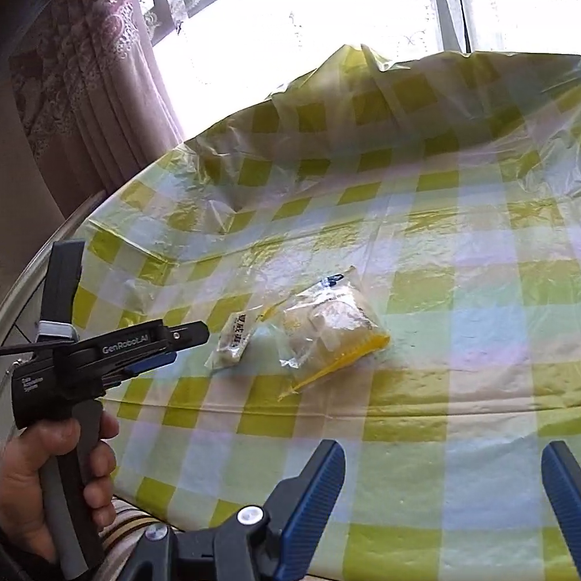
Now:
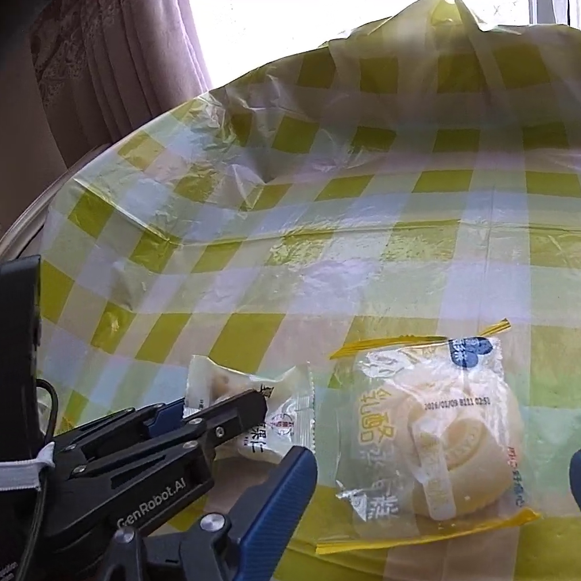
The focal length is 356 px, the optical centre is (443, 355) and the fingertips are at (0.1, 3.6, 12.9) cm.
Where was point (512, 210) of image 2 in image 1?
[401, 205]
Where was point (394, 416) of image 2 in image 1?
[300, 318]
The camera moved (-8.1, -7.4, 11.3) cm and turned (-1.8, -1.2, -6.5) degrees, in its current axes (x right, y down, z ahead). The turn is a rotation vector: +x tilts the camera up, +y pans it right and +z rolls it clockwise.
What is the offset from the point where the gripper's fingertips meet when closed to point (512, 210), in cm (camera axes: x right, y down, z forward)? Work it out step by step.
Match in image 1: (401, 205)
Lens distortion: too large to triangulate
Depth by eye ≈ 28.7 cm
Right of the camera ≈ 6.0 cm
Down from the camera ≈ -12.6 cm
From the fingertips = (right, down, depth) - fingertips = (6.0, -12.6, 28.7) - (0.1, 3.6, 12.9) = (5.9, -16.2, 15.8) cm
Between the fingers? no
